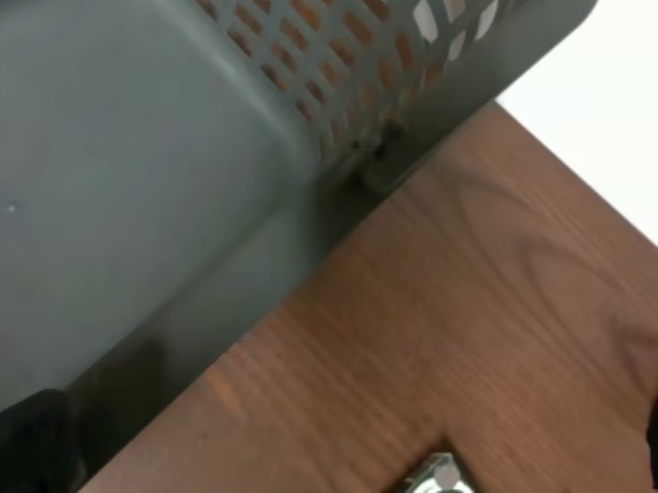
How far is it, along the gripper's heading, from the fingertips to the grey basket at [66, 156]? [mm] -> 272
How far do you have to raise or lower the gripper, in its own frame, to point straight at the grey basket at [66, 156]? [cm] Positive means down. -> 5.6
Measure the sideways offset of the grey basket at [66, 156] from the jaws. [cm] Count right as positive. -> -17.9
